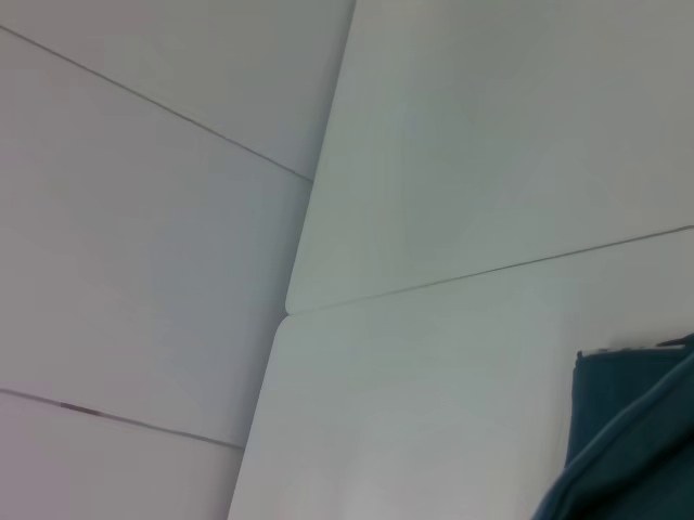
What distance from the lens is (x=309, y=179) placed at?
0.954m

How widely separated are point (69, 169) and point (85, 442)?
1.050 feet

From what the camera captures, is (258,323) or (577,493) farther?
(258,323)

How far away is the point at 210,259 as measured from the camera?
86.4cm

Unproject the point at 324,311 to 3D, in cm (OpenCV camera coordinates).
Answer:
(-3.4, 5.6, 76.2)

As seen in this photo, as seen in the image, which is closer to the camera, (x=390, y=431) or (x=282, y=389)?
(x=390, y=431)

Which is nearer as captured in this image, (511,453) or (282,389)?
(511,453)

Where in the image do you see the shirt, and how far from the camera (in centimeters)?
(628, 433), 37.0 centimeters

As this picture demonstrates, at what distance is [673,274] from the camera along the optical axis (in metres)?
0.410

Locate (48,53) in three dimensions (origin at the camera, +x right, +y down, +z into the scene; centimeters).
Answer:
(-36.5, -25.2, 79.4)

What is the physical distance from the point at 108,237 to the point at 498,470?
549 mm

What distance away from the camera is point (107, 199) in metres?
0.807

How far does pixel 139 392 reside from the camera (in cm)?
79.4

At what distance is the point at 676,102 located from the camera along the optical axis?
0.454 m

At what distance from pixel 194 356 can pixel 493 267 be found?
1.458ft

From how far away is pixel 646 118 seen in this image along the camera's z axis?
1.541 feet

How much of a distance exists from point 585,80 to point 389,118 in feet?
0.974

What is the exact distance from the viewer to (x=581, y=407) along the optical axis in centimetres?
42.0
